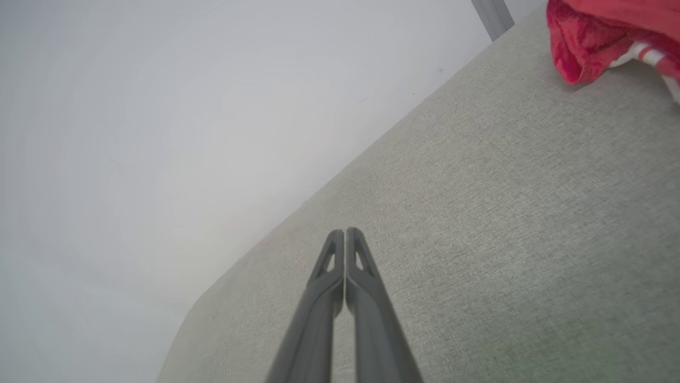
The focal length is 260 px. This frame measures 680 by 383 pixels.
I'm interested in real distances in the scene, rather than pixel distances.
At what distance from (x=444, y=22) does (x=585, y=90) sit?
0.40 m

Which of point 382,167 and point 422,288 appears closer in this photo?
point 422,288

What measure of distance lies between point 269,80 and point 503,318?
55.8 centimetres

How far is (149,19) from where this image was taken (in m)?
0.43

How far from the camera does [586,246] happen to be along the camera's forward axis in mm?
142

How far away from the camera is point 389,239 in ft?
0.83

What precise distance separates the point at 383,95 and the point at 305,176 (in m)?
0.27

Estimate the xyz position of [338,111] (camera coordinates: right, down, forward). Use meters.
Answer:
(-0.002, -0.178, 0.595)

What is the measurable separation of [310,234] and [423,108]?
24.3 cm

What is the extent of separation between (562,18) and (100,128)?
71.4 centimetres

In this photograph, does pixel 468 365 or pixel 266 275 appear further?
pixel 266 275

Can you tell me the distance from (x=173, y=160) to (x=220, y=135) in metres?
0.13

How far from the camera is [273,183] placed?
2.259 feet

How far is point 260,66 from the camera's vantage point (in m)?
0.54

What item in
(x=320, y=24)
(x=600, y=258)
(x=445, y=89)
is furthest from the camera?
(x=320, y=24)

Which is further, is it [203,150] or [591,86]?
[203,150]

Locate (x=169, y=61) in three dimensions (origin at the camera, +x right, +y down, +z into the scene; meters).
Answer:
(-0.322, -0.245, 0.488)

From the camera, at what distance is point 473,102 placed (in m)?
0.29

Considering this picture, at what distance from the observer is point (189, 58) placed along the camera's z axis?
20.15 inches

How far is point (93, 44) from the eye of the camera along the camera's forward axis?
1.402 feet

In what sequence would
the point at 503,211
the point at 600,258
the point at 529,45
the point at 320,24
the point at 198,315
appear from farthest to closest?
the point at 198,315 → the point at 320,24 → the point at 529,45 → the point at 503,211 → the point at 600,258

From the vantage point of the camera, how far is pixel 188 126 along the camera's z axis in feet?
1.94

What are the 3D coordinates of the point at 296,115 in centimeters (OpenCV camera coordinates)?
(-9.7, -17.1, 59.5)
